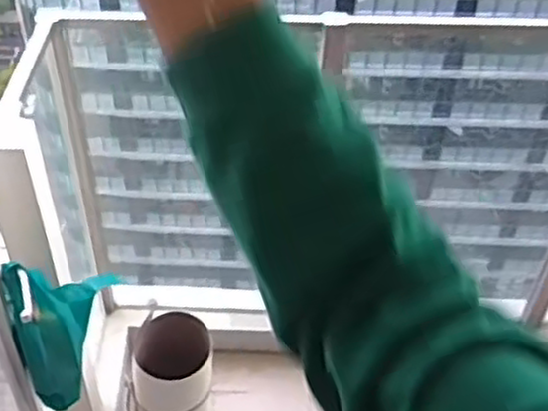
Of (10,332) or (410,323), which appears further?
(10,332)

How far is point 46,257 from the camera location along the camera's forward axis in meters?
1.458

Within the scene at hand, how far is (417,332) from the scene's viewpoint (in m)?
0.325

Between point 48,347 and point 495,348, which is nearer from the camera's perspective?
point 495,348

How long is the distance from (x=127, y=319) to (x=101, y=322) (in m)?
0.102

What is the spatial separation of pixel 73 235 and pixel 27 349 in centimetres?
67.6

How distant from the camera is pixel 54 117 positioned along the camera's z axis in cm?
175.2

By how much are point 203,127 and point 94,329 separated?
194.8cm

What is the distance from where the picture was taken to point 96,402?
1930 millimetres

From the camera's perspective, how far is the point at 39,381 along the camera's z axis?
1.352 m

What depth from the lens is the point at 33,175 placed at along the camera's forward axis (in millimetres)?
1330

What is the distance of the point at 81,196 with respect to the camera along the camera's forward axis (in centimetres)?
191.5

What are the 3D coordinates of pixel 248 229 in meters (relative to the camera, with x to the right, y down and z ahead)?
(-0.013, 0.012, 0.365)

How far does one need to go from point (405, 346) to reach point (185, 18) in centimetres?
17.7

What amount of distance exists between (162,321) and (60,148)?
1.628 feet

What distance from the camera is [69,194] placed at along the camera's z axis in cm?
189.5

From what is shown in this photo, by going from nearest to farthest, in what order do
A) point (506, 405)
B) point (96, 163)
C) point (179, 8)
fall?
point (506, 405) → point (179, 8) → point (96, 163)

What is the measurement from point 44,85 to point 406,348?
154.1cm

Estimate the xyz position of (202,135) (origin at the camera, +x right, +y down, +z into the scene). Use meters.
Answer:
(-0.036, -0.035, 0.362)

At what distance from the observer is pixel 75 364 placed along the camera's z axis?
1361 millimetres

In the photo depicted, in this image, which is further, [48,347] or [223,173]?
[48,347]

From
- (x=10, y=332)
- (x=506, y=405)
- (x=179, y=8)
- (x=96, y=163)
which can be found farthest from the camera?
(x=96, y=163)

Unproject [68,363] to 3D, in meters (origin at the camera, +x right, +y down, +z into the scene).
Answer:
(-0.383, 0.292, 1.352)
